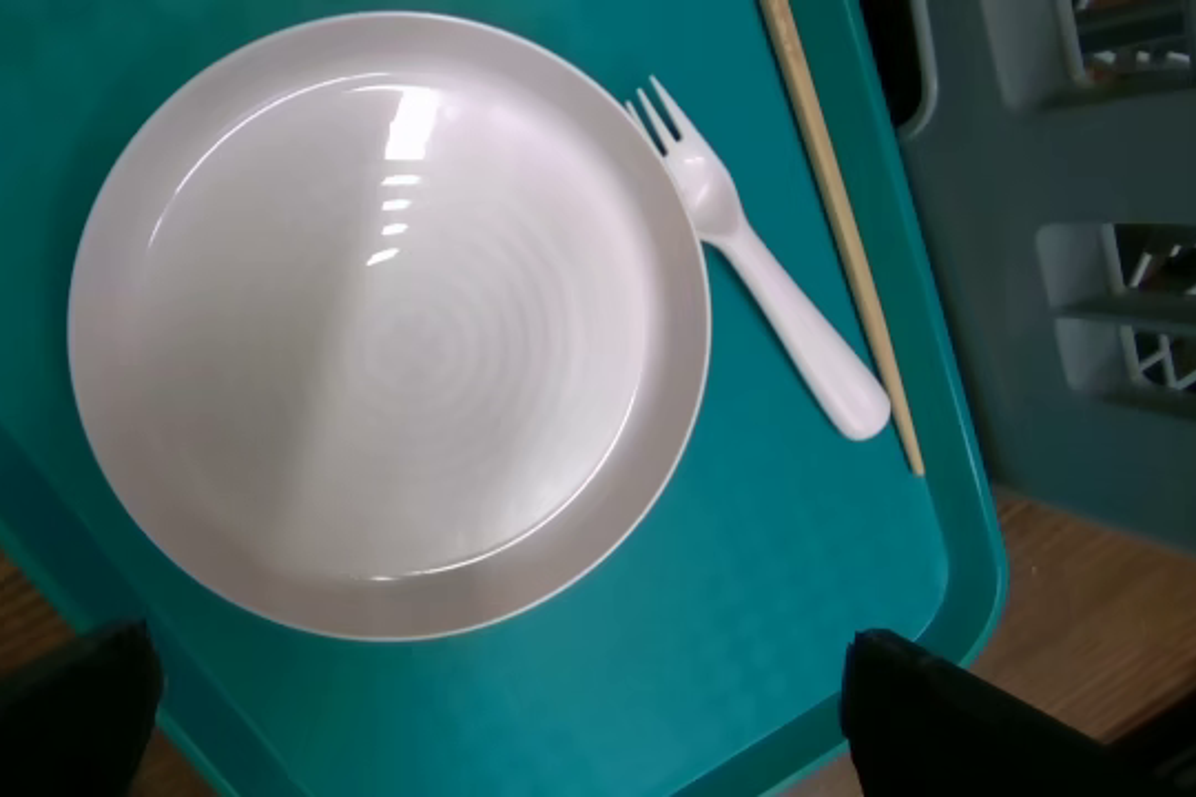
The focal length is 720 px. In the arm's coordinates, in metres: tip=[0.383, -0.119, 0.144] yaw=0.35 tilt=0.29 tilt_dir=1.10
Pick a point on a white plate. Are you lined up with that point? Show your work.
White plate: at (390, 308)
Where the gripper would land: (403, 393)
Offset right in the picture ≈ -0.003 m
Offset up in the picture ≈ 0.028 m
Picture right, in the arm's axes = (cos(yaw), sin(yaw)) = (cos(0.35), sin(0.35)) = (0.939, 0.343)
Picture up, in the arm's axes = (-sin(yaw), cos(yaw)) = (-0.343, 0.939)
Move = offset right × picture right + offset up × picture up = -0.003 × (0.939, 0.343) + 0.028 × (-0.343, 0.939) = (-0.012, 0.025) m
New position = tip + move = (0.383, -0.119) + (-0.012, 0.025) = (0.371, -0.094) m
Length of the move = √((-0.012)² + 0.025²) = 0.028 m
Lined up (within 0.02 m)? 0.028 ≥ 0.02, so no
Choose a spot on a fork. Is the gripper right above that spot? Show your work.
Fork: at (851, 399)
Where the gripper would land: (403, 393)
Offset right in the picture ≈ 0.163 m
Offset up in the picture ≈ -0.008 m
Picture right, in the arm's axes = (cos(yaw), sin(yaw)) = (cos(0.35), sin(0.35)) = (0.939, 0.343)
Picture up, in the arm's axes = (-sin(yaw), cos(yaw)) = (-0.343, 0.939)
Move = offset right × picture right + offset up × picture up = 0.163 × (0.939, 0.343) + (-0.008) × (-0.343, 0.939) = (0.156, 0.048) m
New position = tip + move = (0.383, -0.119) + (0.156, 0.048) = (0.539, -0.071) m
Length of the move = √(0.156² + 0.048²) = 0.163 m
Lined up (within 0.02 m)? 0.163 ≥ 0.02, so no
